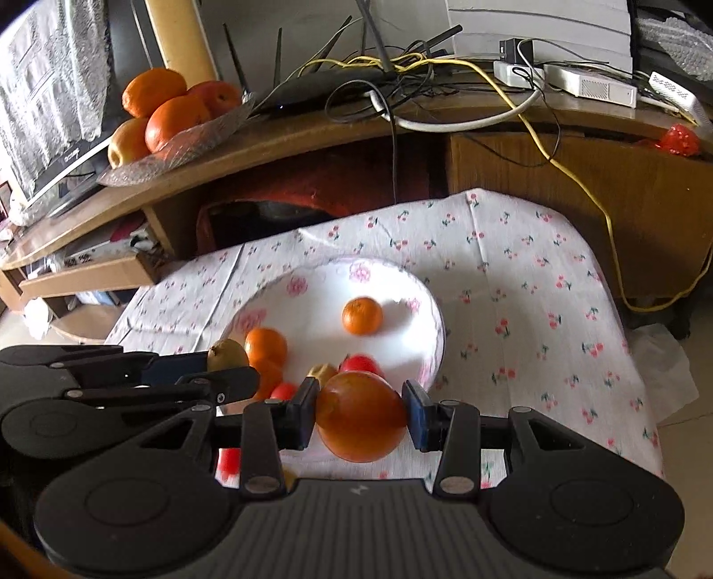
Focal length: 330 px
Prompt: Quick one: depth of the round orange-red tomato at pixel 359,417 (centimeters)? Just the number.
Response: 11.8

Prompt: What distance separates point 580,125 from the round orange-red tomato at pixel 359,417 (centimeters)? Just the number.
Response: 36.4

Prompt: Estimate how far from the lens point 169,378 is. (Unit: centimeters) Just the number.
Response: 16.7

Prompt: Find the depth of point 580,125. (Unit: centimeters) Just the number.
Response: 25.7

